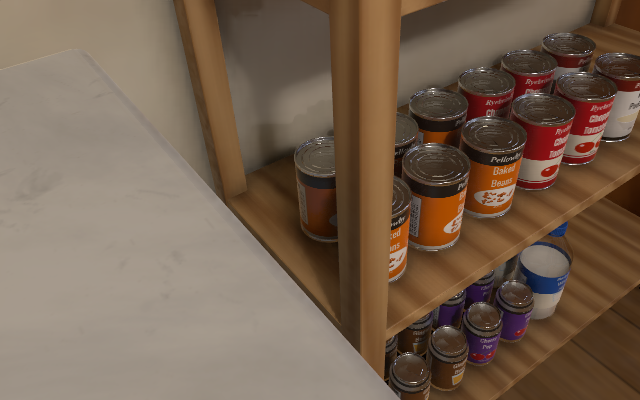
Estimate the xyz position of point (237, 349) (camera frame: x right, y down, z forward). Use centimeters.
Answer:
(-3.5, 6.3, 23.2)

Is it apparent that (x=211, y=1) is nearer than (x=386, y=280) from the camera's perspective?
No

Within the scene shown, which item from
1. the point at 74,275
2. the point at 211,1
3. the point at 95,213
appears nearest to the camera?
the point at 74,275

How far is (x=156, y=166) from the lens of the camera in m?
0.334

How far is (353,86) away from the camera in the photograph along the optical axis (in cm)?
37.8

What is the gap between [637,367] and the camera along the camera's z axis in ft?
3.775

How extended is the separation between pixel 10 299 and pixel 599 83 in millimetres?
744

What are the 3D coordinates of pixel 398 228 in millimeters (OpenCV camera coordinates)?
(83, 30, 578)

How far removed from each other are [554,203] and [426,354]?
423 mm

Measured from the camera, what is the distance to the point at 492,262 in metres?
0.651

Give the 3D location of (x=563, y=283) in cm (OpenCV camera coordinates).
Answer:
(44.3, 15.2, 100.2)

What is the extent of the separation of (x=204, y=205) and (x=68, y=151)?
113 millimetres

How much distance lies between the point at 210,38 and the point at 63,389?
1.561 ft

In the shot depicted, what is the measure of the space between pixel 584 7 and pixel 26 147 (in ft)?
3.607

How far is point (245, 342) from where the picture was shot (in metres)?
0.234

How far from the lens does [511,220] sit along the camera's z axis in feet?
2.299

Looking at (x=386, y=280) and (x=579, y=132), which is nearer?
(x=386, y=280)

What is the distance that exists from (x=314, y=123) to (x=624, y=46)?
0.649 m

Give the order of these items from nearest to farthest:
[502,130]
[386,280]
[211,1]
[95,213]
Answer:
[95,213] < [386,280] < [211,1] < [502,130]

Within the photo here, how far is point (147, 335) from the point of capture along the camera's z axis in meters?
0.240

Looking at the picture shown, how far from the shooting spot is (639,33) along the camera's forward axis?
1087 mm

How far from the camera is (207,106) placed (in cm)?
66.5

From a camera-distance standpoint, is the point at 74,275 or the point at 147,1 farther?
the point at 147,1
